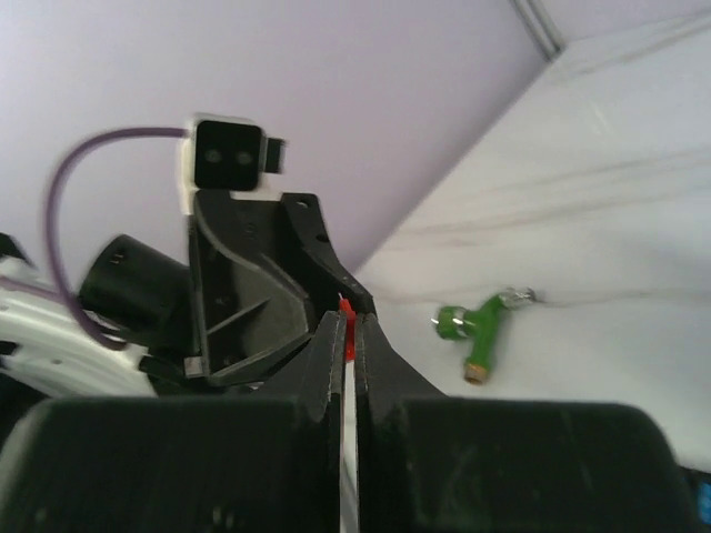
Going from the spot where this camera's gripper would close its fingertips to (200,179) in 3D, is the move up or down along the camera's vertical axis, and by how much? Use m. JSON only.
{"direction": "up", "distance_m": 0.070}

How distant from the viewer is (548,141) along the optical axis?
24.01 inches

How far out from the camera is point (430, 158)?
76.5 centimetres

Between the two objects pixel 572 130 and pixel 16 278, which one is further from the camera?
pixel 572 130

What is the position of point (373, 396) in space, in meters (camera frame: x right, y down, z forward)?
(0.003, 0.022, 0.076)

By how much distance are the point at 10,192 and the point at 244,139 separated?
55.6 centimetres

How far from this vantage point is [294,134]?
2.265 ft

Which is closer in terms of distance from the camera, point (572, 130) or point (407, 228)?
point (572, 130)

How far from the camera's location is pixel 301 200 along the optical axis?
24.2 centimetres

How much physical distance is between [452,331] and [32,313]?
1.316 feet

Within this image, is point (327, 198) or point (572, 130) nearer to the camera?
point (572, 130)

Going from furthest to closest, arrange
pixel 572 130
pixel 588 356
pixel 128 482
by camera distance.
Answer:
pixel 572 130, pixel 588 356, pixel 128 482

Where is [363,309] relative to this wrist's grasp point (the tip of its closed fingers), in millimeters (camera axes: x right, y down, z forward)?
(8, -3, 19)

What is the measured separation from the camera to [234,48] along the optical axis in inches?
24.44

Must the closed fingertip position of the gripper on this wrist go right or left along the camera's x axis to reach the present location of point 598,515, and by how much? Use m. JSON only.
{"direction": "right", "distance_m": 0.021}

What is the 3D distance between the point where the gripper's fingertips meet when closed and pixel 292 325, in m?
0.02

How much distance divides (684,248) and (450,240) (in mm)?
307

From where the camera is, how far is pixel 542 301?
1.438 feet

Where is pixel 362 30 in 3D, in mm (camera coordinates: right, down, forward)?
(6, -363, 658)

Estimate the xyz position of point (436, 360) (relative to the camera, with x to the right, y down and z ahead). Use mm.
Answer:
(88, 104, 498)

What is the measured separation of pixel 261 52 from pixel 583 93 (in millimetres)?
470

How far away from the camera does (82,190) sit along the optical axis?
0.64 meters

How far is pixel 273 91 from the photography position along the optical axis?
65.8 cm

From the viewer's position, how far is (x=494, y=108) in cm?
76.4

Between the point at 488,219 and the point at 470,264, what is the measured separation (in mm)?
79

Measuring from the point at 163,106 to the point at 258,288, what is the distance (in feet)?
1.86

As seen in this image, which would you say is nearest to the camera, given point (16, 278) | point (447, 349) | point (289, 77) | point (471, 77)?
point (16, 278)
